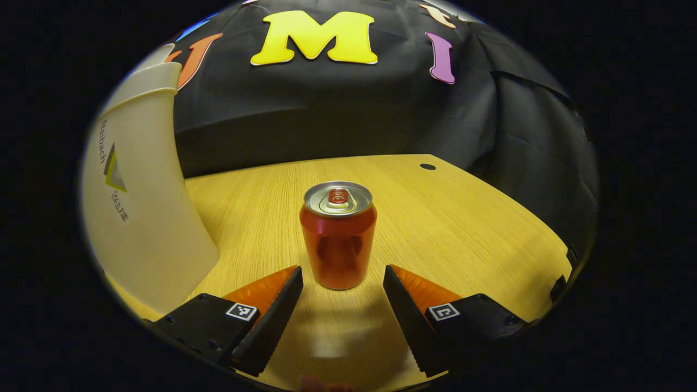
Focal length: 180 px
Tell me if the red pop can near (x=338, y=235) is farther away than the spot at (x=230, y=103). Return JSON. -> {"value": false}
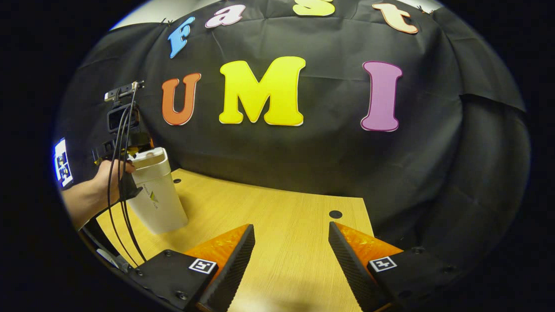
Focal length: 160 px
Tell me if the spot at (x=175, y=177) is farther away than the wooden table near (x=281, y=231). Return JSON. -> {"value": true}
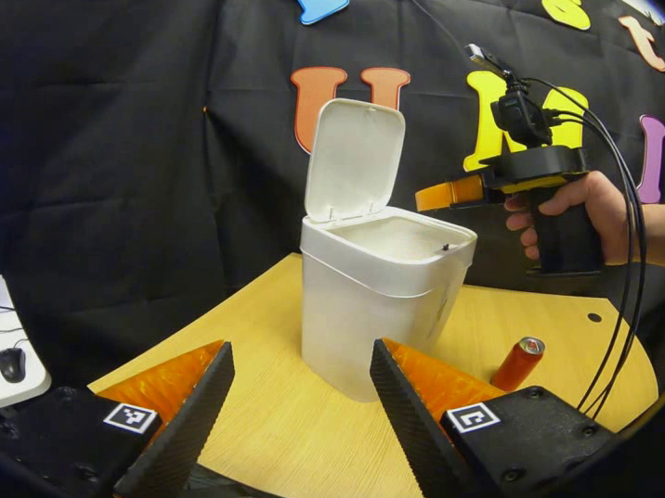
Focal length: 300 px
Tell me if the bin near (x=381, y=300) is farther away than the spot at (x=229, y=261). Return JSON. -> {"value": false}
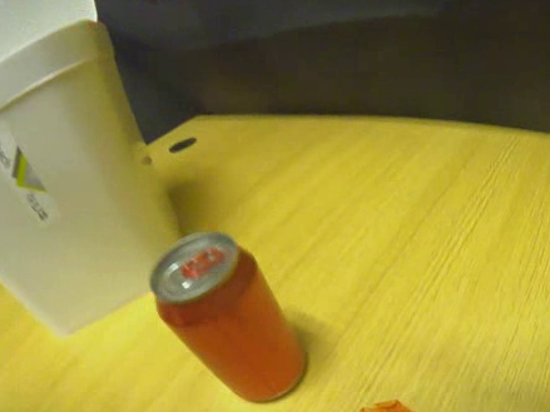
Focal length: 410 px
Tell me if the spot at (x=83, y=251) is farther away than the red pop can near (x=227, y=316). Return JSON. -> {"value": true}
